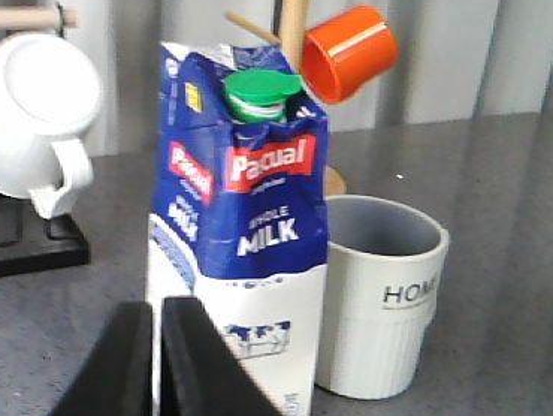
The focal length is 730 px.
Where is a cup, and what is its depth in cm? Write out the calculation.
Location: (401, 303)
Opposite edges: (377, 398), (389, 201)
Size in pixels = √((389 - 377)² + (398 - 201)²) = 197 px
Actual size ≈ 11.6 cm
Depth = focal length × actual size / size in pixels = 730 × 11.6 / 197 = 43.0 cm
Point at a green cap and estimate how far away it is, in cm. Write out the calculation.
Location: (257, 90)
Opposite edges: (227, 95), (292, 95)
Size in pixels = 292 - 227 = 65 px
Actual size ≈ 2.8 cm
Depth = focal length × actual size / size in pixels = 730 × 2.8 / 65 = 31.4 cm
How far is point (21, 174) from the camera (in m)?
0.490
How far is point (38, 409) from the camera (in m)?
0.404
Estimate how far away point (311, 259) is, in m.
0.355
